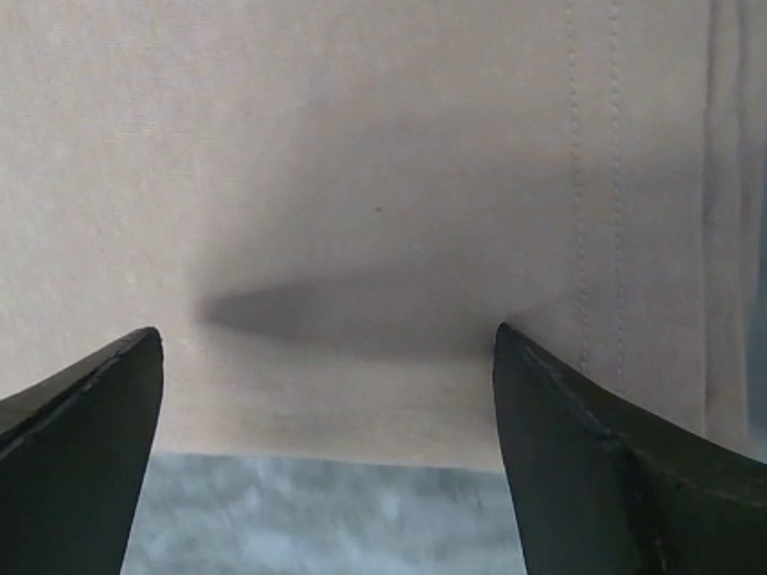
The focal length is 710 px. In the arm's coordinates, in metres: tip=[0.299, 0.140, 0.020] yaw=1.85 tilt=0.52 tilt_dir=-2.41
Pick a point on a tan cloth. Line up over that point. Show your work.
Tan cloth: at (318, 106)
Going straight down, the gripper lands at: (338, 325)
Offset right in the picture ≈ -0.003 m
Offset up in the picture ≈ 0.049 m
Picture right, in the arm's axes = (cos(yaw), sin(yaw)) = (cos(1.85), sin(1.85)) = (-0.276, 0.961)
Picture up, in the arm's axes = (-sin(yaw), cos(yaw)) = (-0.961, -0.276)
Move = offset right × picture right + offset up × picture up = -0.003 × (-0.276, 0.961) + 0.049 × (-0.961, -0.276) = (-0.046, -0.016) m
Goal = tip + move = (0.299, 0.140) + (-0.046, -0.016) = (0.253, 0.124) m
Length of the move = √((-0.046)² + (-0.016)²) = 0.049 m
Lined up already (within 0.02 m)? 0.049 ≥ 0.02, so no
